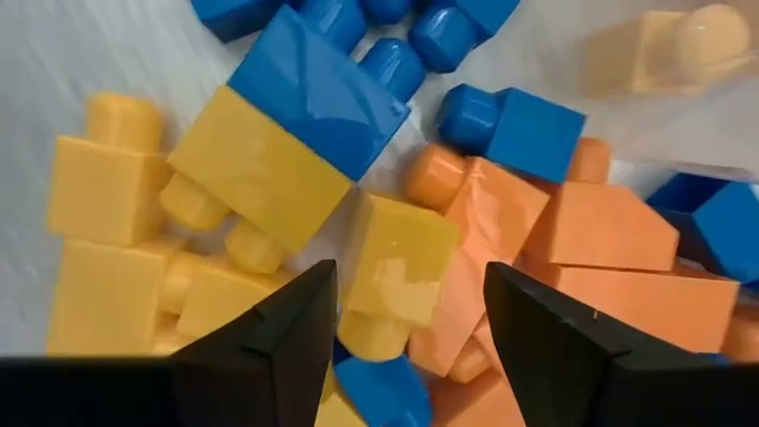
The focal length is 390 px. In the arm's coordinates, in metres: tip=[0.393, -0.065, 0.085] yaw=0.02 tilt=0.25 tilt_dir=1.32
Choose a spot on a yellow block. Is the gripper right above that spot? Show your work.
Yellow block: pixel (397, 275)
Spot straight below the gripper: (403, 261)
Offset right in the image ≈ -0.002 m
Offset up in the image ≈ -0.005 m
Image right, in the arm's axes = (cos(yaw), sin(yaw)) = (cos(0.02), sin(0.02)) = (1.000, 0.020)
Image up, in the arm's axes = (-sin(yaw), cos(yaw)) = (-0.020, 1.000)
Move = offset right × image right + offset up × image up = -0.002 × (1.000, 0.020) + (-0.005) × (-0.020, 1.000) = (-0.002, -0.005) m
Target = tip + move = (0.393, -0.065) + (-0.002, -0.005) = (0.391, -0.070) m
Distance to move = √((-0.002)² + (-0.005)²) = 0.005 m
Lined up (within 0.02 m)? 0.005 < 0.02, so yes
